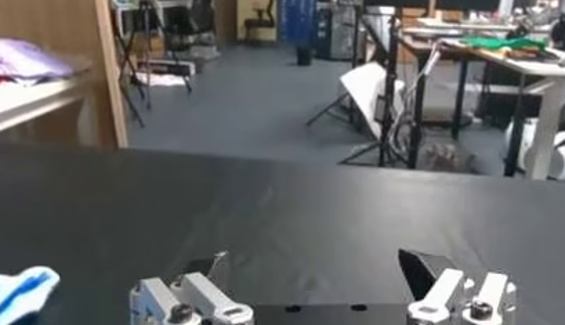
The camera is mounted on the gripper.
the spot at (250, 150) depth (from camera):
297.1 cm
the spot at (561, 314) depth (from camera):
33.5 cm
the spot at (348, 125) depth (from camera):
350.1 cm
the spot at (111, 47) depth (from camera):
106.9 cm
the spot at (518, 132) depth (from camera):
213.1 cm
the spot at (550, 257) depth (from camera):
40.2 cm
